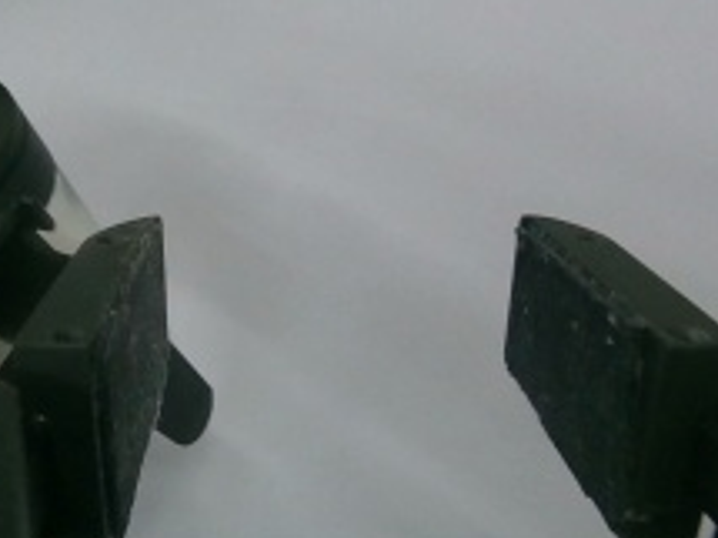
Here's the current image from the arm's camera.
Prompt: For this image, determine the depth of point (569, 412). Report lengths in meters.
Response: ~0.090 m

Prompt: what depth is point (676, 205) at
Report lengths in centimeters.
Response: ~20.4 cm

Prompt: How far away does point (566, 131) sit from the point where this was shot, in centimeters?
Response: ~22.2 cm

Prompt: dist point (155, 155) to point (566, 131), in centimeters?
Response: ~13.1 cm

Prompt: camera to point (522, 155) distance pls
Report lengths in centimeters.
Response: ~21.9 cm

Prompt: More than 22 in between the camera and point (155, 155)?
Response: no

